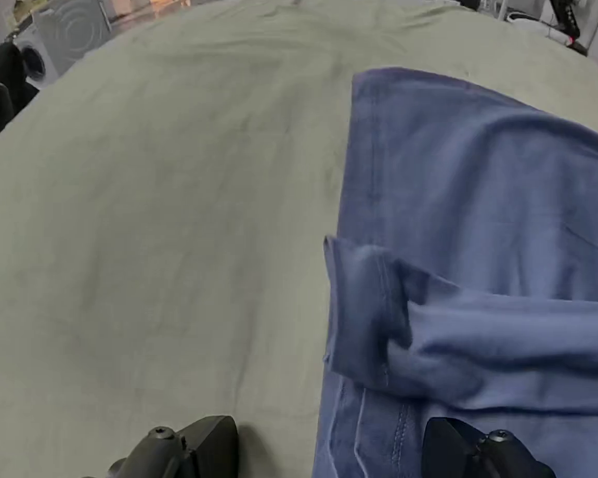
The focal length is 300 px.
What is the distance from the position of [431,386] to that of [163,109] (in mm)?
312

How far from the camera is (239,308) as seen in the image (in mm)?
133

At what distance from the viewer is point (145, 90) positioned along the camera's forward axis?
0.995ft

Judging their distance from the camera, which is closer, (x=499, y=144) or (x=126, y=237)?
(x=126, y=237)

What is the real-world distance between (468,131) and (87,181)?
1.032 feet

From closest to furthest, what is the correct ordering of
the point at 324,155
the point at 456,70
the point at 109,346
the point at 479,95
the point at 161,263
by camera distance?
the point at 109,346 < the point at 161,263 < the point at 324,155 < the point at 479,95 < the point at 456,70

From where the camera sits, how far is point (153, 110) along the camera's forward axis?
26.3 centimetres

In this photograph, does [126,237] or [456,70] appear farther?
[456,70]

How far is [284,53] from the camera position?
0.307 m

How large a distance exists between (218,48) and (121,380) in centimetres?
40.8

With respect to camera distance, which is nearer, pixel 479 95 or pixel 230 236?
pixel 230 236

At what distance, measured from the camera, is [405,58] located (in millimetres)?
285

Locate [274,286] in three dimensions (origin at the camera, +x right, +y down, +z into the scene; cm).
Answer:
(-1.2, 2.2, 13.8)

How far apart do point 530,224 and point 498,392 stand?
0.114m

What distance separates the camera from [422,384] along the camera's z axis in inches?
4.80

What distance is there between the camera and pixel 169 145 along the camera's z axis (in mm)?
217

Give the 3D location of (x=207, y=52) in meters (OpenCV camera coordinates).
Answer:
(-0.128, -0.256, 0.347)

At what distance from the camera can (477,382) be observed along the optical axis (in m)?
0.121

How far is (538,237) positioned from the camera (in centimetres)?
15.2

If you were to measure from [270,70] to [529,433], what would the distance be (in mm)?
363

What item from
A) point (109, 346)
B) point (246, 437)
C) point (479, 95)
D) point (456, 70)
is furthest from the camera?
point (456, 70)

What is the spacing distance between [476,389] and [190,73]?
0.397 metres

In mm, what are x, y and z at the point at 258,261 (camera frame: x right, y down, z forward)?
(-20, 11, 146)
